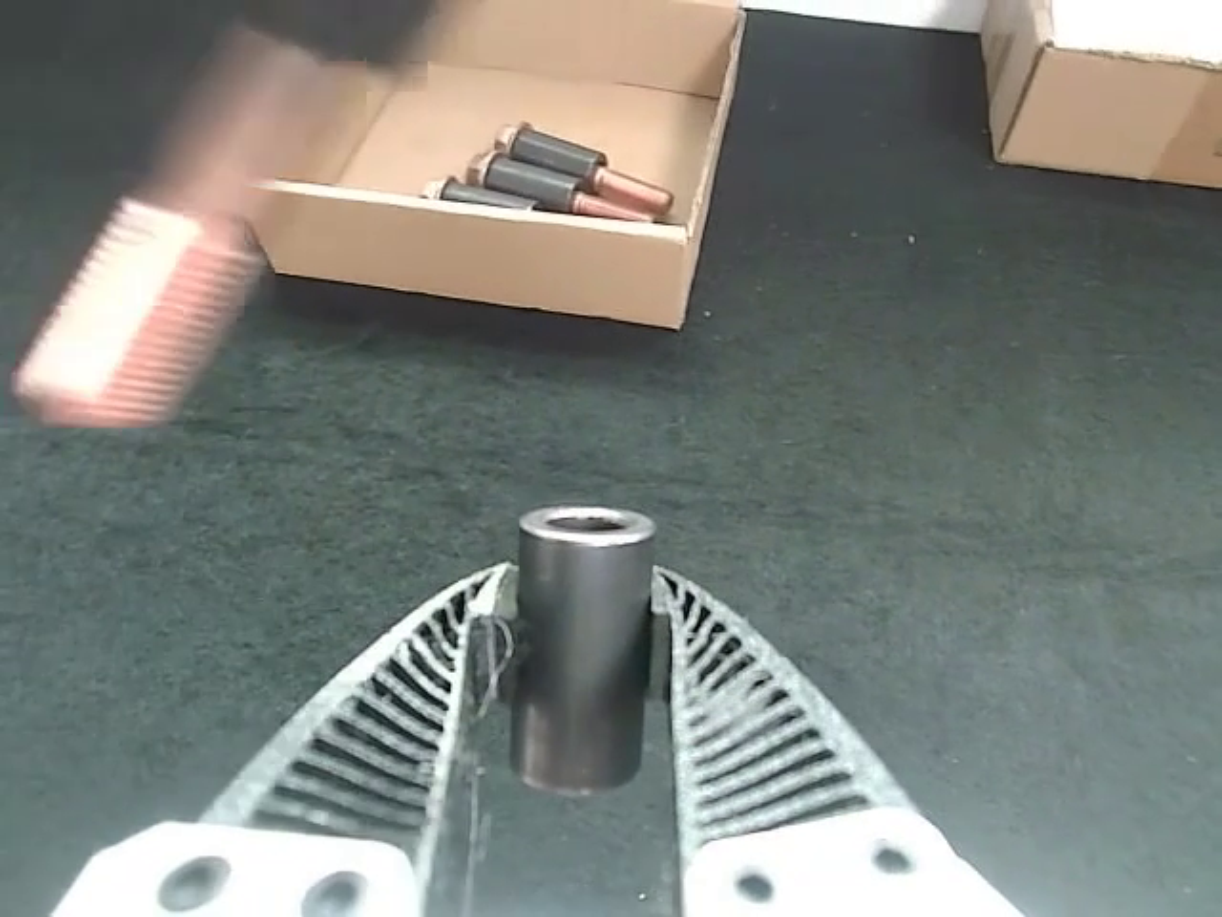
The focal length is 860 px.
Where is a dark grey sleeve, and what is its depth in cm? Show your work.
Position in the image: (585, 640)
Endpoints: (562, 793), (596, 507)
Apparent span = sqrt((596 - 562)**2 + (793 - 507)**2) = 288 px
Actual span ~ 4.2 cm
Depth = focal length * actual span / apparent span = 860 * 4.2 / 288 = 12.5 cm
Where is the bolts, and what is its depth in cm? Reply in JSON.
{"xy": [556, 174], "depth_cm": 33.7}
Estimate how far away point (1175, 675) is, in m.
0.228
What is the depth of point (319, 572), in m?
0.247
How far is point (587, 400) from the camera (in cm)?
28.8
